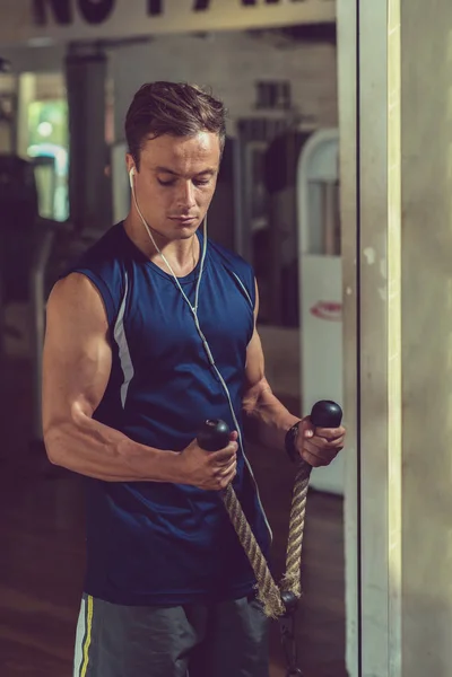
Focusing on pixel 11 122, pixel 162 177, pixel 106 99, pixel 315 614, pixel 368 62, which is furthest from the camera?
pixel 11 122

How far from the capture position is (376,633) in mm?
2398

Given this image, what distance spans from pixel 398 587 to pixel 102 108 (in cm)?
779

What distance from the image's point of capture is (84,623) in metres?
1.74

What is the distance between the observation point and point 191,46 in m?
11.3

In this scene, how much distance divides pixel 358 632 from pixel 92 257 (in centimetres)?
122

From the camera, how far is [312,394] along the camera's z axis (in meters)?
4.77

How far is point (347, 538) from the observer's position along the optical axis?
260 cm

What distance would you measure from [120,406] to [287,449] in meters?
0.28

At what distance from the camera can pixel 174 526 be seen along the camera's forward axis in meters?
1.66

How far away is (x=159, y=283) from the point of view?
1.61 metres

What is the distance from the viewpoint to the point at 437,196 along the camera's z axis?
7.45 ft

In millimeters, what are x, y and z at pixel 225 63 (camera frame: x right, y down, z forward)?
(-6, -2790, 11266)

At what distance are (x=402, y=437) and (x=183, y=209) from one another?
1012 millimetres

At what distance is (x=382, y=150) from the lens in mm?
2244

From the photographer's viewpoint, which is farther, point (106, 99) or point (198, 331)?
point (106, 99)

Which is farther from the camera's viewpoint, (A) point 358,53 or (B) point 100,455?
(A) point 358,53

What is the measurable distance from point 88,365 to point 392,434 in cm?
98

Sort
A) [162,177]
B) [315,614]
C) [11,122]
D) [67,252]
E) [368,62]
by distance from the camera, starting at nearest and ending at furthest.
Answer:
1. [162,177]
2. [368,62]
3. [315,614]
4. [67,252]
5. [11,122]

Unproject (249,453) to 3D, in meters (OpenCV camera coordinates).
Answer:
(0.12, 0.57, 5.52)

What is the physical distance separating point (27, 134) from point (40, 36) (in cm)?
699

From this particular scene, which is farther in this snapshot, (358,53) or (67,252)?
(67,252)

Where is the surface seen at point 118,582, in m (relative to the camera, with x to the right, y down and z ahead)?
(-0.16, 0.37, 1.67)
